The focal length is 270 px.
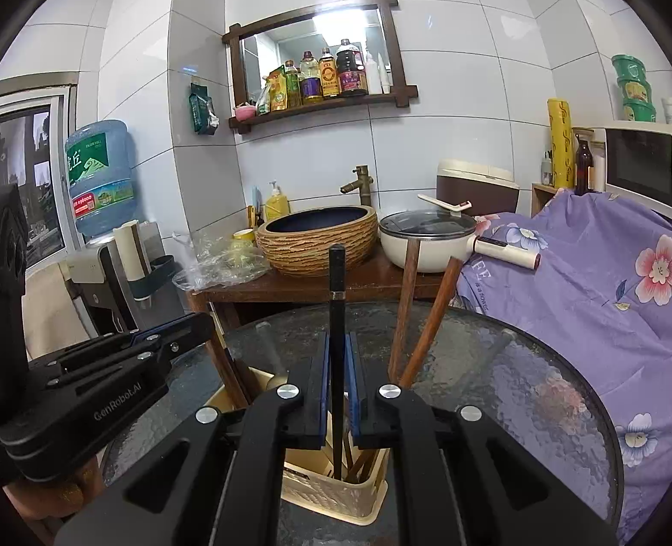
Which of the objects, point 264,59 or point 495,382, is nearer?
point 495,382

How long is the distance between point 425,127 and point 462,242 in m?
0.561

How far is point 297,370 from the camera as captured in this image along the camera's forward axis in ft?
0.299

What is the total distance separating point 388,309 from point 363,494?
46.5 cm

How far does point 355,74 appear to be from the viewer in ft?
2.402

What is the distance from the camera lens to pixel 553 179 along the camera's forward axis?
72.6 centimetres

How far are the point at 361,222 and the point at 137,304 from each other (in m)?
0.762

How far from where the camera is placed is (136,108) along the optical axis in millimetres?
607

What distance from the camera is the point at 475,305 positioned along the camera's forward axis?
596mm

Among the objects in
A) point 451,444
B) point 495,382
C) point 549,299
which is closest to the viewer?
point 451,444

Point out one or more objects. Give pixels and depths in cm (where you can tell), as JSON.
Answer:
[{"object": "water dispenser", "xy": [99, 179]}, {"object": "upright black chopstick", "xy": [337, 286], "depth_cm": 11.6}]

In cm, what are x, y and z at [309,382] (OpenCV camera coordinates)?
(-0.9, 3.7, 8.4)

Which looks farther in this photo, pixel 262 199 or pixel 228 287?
pixel 262 199

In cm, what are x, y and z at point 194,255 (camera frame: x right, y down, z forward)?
(-48.3, -5.9, 81.0)

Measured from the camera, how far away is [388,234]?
0.682 m

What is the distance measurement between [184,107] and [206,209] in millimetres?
394

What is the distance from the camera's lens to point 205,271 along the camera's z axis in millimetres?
800

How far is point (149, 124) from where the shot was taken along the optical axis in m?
0.632
